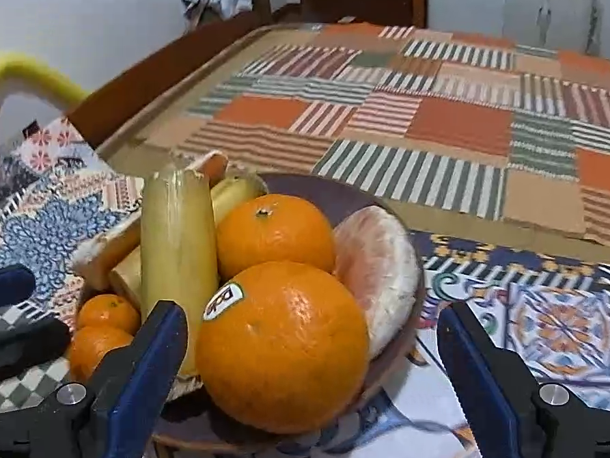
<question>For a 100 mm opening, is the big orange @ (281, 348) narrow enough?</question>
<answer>yep</answer>
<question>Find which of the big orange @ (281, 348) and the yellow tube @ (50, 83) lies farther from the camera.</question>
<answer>the yellow tube</answer>
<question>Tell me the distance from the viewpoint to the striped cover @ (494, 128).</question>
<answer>698 mm</answer>
